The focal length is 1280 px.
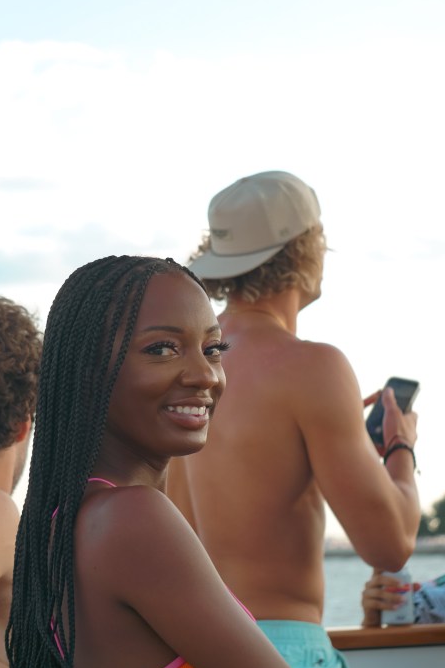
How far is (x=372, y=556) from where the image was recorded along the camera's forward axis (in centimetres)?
261

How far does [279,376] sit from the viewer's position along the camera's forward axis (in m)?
2.49

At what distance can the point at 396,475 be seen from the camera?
9.15 ft

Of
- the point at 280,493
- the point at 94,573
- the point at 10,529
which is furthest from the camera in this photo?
the point at 280,493

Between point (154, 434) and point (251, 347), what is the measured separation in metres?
0.97

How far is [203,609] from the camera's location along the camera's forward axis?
4.70 ft

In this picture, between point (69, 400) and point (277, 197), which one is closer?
point (69, 400)

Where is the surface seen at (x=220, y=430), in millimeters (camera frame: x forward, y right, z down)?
(2542, -4, 192)

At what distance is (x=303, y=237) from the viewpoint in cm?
273

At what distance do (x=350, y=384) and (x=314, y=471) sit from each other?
18 centimetres

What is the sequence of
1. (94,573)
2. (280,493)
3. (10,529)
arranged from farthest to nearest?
(280,493), (10,529), (94,573)

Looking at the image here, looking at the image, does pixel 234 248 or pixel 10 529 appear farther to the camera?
pixel 234 248

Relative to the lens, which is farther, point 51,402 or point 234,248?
point 234,248

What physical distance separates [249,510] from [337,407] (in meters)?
0.27

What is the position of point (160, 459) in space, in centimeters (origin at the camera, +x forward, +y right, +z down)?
(168, -8, 16)

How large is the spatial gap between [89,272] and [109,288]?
7 cm

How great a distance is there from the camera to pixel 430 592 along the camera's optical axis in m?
3.55

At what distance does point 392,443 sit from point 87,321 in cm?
139

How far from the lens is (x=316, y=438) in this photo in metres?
2.46

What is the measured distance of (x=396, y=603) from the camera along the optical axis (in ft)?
11.2

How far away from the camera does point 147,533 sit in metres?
1.44

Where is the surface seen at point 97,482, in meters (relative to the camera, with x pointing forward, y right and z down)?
(1.58, -0.15, 0.18)

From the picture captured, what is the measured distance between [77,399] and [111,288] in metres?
0.15
